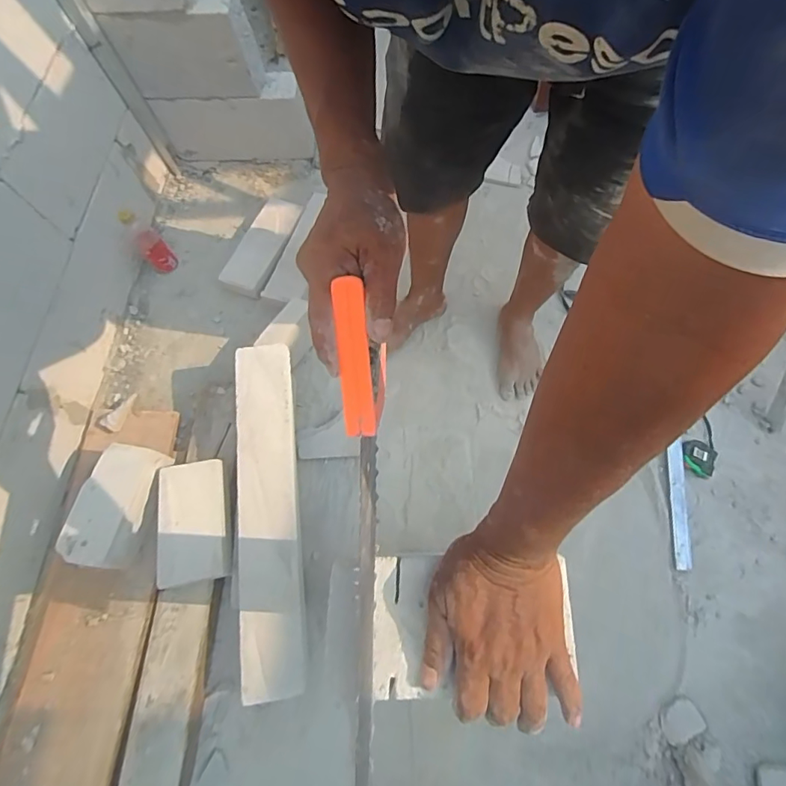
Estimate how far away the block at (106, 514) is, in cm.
86.8
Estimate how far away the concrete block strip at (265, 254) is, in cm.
124.2
